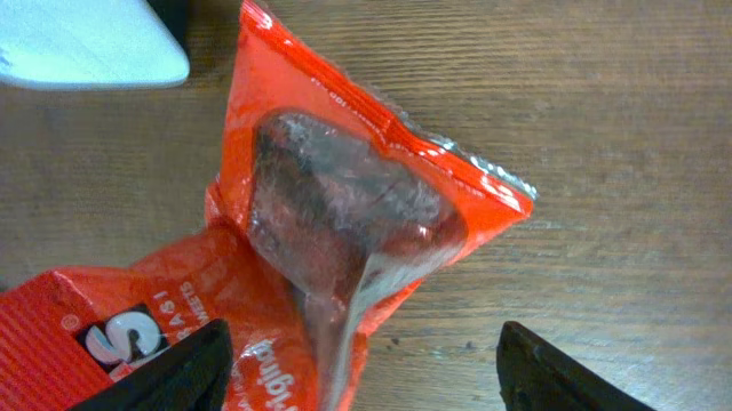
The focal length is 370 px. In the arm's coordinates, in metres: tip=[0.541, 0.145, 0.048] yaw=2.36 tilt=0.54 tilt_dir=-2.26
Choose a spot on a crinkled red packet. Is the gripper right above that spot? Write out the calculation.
Crinkled red packet: at (204, 280)
Where the gripper would land: (367, 319)
Gap right in the picture: about -0.047 m
Gap up in the picture: about 0.014 m
Picture right, in the arm's axes = (cos(yaw), sin(yaw)) = (cos(2.36), sin(2.36)) = (-0.710, 0.704)
Picture up, in the arm's axes = (-sin(yaw), cos(yaw)) = (-0.704, -0.710)
Move = gap right * picture right + gap up * picture up = -0.047 * (-0.710, 0.704) + 0.014 * (-0.704, -0.710) = (0.024, -0.043) m
New position = tip + move = (0.541, 0.145) + (0.024, -0.043) = (0.565, 0.102) m
Length of the move = sqrt(0.024^2 + (-0.043)^2) = 0.049 m
Lined up (within 0.02 m)? 0.049 >= 0.02, so no
